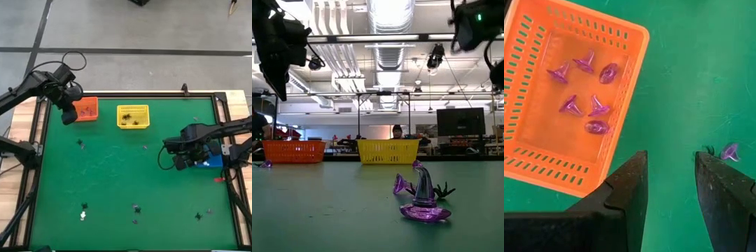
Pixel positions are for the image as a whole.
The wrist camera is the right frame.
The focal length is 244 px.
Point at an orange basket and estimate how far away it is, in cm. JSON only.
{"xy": [509, 143], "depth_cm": 23.6}
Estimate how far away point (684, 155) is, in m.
0.269
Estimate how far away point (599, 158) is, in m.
0.252
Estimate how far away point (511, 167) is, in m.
0.205
